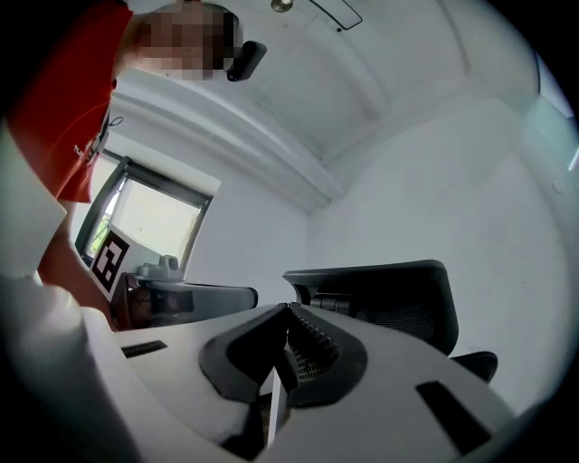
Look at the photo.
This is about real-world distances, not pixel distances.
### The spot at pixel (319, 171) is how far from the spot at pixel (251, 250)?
roughly 98.2 centimetres

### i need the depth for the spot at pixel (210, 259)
roughly 85.0 centimetres

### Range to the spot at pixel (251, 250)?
roughly 107.0 centimetres

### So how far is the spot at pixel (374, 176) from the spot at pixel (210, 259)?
roughly 171.0 centimetres

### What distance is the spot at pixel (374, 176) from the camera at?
roughly 128.4 centimetres

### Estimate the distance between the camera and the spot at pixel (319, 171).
roughly 126.3 centimetres

